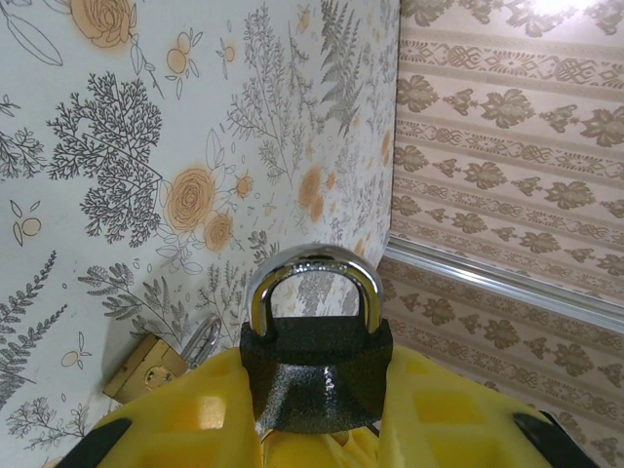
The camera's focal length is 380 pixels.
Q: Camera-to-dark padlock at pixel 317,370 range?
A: ~8.0 cm
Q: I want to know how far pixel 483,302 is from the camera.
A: ~85.0 cm
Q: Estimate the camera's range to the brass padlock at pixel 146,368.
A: ~21.7 cm
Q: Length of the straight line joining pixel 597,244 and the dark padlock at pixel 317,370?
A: ~78.1 cm
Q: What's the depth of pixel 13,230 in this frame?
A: ~14.4 cm
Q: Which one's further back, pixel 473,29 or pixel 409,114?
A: pixel 409,114
